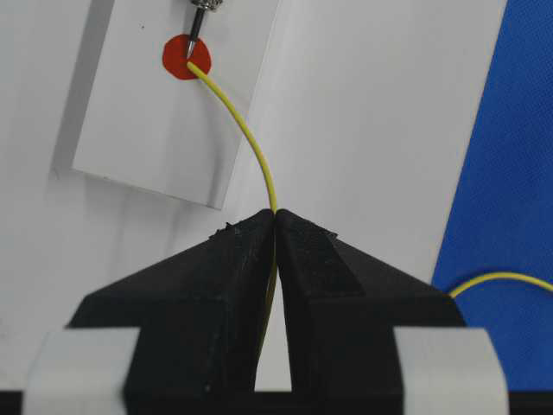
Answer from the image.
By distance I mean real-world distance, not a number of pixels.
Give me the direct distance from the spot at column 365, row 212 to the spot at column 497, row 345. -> About 8.8 cm
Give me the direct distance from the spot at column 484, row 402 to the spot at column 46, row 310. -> About 18.5 cm
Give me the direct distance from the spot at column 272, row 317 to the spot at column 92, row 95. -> About 11.0 cm
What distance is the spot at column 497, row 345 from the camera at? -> About 24.2 cm
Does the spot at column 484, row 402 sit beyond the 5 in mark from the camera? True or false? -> False
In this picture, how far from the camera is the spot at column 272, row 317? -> About 22.4 cm
